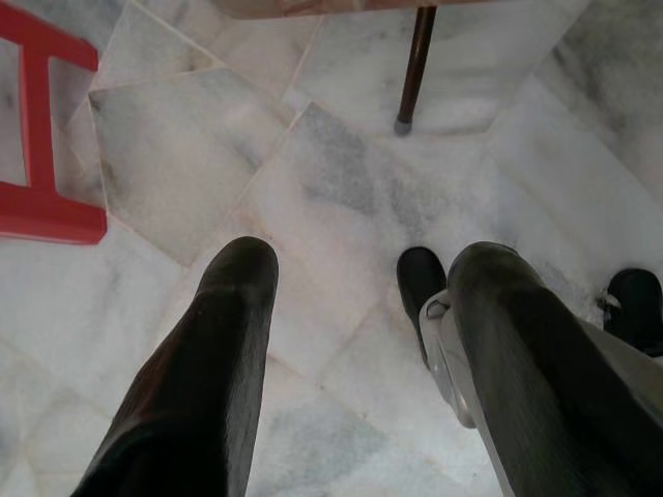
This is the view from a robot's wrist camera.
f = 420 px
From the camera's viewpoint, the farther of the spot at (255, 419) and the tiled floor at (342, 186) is the tiled floor at (342, 186).
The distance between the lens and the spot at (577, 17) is 60.8 centimetres.
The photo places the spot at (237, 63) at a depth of 66.0 centimetres.
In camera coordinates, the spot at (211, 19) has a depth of 66.5 centimetres.
